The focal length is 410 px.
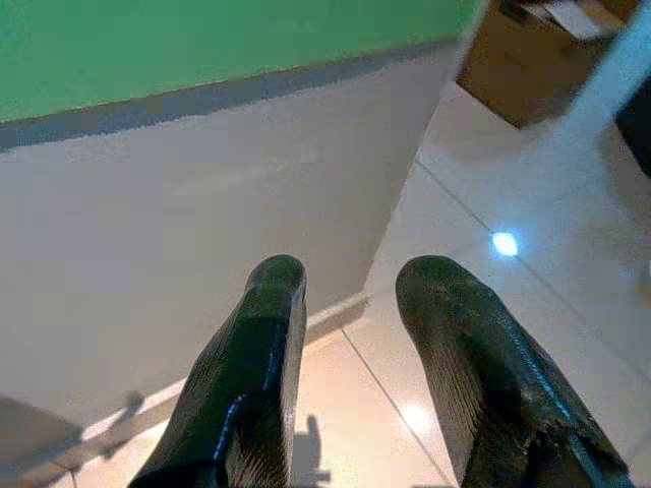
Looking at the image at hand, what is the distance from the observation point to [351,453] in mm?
726

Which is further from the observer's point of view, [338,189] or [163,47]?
[338,189]

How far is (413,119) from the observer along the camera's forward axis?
1.580 ft

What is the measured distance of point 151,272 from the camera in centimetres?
43.7

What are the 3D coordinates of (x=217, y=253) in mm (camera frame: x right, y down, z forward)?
(-125, 14, 473)

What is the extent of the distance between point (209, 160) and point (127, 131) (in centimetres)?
7.6

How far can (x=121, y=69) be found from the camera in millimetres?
264

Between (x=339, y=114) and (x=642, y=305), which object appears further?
(x=642, y=305)

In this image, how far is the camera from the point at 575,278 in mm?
971

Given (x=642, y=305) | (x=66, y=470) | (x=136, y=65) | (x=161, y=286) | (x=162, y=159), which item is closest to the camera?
(x=136, y=65)

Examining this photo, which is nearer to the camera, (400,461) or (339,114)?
(339,114)

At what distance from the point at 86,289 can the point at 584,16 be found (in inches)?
55.43

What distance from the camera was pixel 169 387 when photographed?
68.7 centimetres

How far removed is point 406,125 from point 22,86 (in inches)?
14.60

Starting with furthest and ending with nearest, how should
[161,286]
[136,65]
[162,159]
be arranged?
1. [161,286]
2. [162,159]
3. [136,65]

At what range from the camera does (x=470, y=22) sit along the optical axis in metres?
0.41

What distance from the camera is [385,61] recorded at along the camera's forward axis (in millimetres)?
387

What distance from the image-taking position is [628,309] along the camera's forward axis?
0.94m

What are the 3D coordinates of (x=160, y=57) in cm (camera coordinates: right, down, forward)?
(-11.1, -12.4, 27.1)

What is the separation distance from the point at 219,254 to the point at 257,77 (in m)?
0.22

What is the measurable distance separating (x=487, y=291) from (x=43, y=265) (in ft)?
1.28

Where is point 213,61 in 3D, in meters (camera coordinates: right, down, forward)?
(-0.081, -0.131, 0.294)

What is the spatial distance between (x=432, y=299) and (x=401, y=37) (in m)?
0.36
